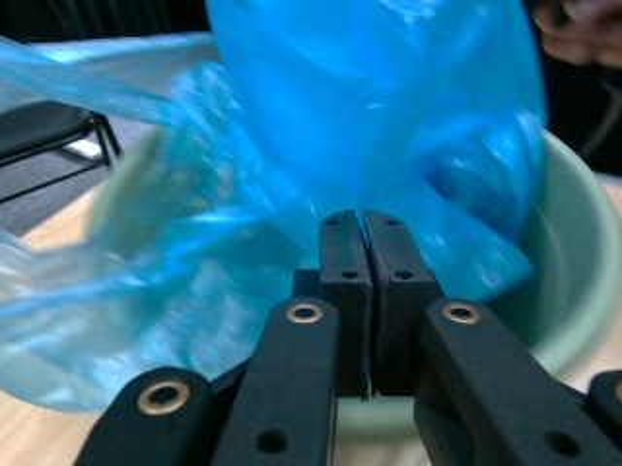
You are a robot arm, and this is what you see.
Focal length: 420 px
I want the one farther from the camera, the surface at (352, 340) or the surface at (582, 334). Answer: the surface at (582, 334)
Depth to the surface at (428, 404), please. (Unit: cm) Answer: approx. 7.4 cm
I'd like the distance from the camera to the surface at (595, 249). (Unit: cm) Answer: approx. 15.4 cm
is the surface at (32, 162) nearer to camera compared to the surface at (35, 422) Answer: no
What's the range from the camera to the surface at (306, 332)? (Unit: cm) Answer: approx. 6.8 cm
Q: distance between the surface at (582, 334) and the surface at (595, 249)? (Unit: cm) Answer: approx. 4.9 cm
